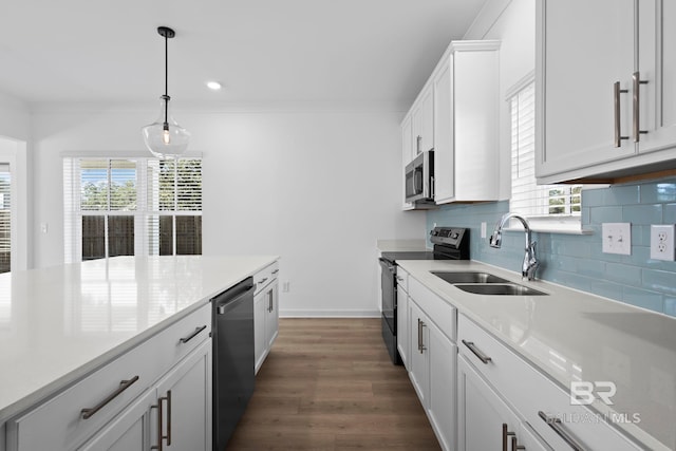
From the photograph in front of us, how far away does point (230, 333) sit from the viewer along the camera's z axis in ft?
5.50

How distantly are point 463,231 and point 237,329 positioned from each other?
1.92 meters

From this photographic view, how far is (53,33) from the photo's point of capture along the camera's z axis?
2672 mm

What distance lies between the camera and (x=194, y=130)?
4.23 meters

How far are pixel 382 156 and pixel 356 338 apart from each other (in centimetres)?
215

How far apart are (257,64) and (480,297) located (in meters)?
2.89

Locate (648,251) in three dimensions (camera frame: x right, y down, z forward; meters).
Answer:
(1.03, 0.09, 1.13)

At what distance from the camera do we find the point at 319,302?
4.21 m

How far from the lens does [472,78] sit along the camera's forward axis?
2.24 metres

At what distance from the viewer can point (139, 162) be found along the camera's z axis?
14.0 ft

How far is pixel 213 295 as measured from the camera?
1.47m

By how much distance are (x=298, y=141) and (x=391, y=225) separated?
61.0 inches

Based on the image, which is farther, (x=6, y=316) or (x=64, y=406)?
(x=6, y=316)

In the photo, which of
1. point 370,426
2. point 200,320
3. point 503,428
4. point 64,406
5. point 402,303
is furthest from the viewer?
point 402,303

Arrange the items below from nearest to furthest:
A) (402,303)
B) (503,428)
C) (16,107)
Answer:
(503,428), (402,303), (16,107)

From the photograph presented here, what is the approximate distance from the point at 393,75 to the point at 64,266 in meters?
3.14

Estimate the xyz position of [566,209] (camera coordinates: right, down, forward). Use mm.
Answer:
(1103, -76, 1642)

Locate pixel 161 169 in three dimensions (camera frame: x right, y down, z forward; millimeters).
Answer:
(-2239, -708, 4305)

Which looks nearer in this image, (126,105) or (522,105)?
(522,105)

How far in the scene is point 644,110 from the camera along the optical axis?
2.62ft

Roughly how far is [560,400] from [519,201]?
5.15ft

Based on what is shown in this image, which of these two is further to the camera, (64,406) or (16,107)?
(16,107)

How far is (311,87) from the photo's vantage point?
3.69 m
